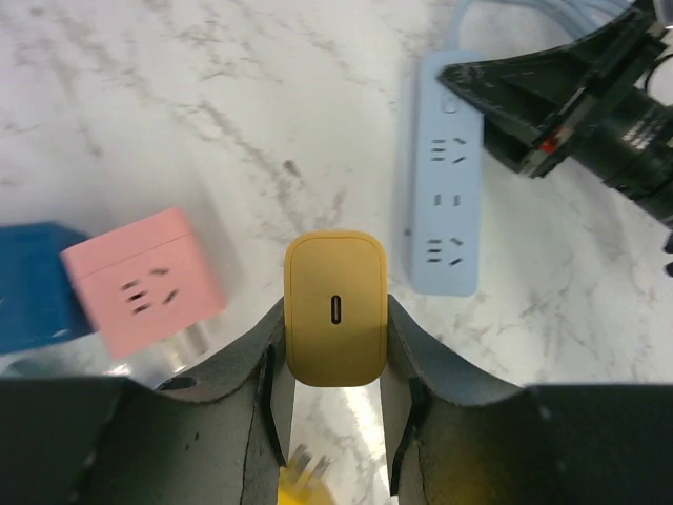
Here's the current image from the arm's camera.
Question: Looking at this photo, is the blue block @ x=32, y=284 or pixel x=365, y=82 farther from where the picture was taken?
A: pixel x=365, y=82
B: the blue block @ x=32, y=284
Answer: A: pixel x=365, y=82

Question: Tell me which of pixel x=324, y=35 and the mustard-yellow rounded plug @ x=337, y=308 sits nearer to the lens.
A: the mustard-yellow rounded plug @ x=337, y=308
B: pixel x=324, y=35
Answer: A: the mustard-yellow rounded plug @ x=337, y=308

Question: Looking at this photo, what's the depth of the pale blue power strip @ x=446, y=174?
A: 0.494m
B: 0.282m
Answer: B: 0.282m

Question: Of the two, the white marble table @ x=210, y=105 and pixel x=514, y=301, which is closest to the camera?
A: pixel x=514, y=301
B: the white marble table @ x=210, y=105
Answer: B: the white marble table @ x=210, y=105

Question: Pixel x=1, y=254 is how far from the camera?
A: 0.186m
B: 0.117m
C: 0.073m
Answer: A: 0.186m

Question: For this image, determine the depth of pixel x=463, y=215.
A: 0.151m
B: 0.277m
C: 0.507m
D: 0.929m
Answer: B: 0.277m

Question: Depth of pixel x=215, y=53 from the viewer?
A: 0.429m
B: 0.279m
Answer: B: 0.279m

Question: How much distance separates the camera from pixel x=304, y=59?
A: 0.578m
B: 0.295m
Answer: B: 0.295m

